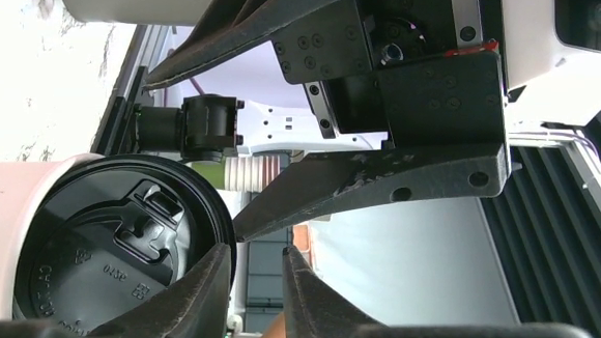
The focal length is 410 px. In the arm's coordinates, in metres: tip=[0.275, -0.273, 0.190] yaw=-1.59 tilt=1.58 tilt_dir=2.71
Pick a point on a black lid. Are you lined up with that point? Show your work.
Black lid: pixel (120, 227)
Spot straight below the gripper: (31, 251)
Offset right in the image ≈ -0.014 m (measured in the arm's xy plane; from this camera angle, the point appears right of the landing spot)
Offset up in the image ≈ -0.011 m (measured in the arm's xy plane; from this camera angle, the point appears above the landing spot)
Image right, in the arm's axes = (cos(yaw), sin(yaw)) = (cos(-1.59), sin(-1.59)) = (-0.019, -1.000)
Image up, in the arm's axes = (-sin(yaw), cos(yaw)) = (1.000, -0.019)
Move = offset right × image right + offset up × image up = -0.014 × (-0.019, -1.000) + (-0.011) × (1.000, -0.019) = (-0.011, 0.014) m
New position = tip + move = (0.275, -0.273) + (-0.011, 0.014) = (0.264, -0.259) m
Length of the move = √((-0.011)² + 0.014²) = 0.018 m
Lined up (within 0.02 m)? 0.018 < 0.02, so yes
